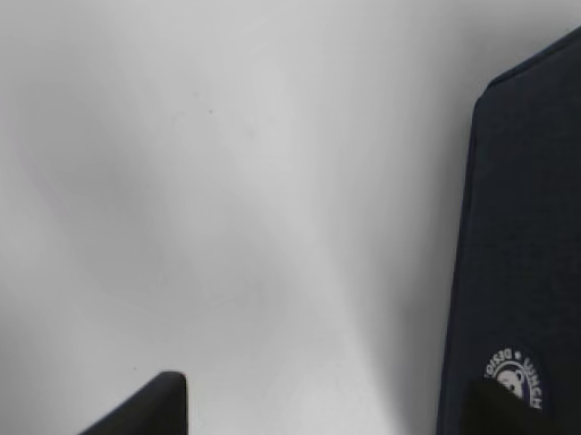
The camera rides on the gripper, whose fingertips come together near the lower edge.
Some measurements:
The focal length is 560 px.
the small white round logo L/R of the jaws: right
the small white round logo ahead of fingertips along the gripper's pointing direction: 101 millimetres
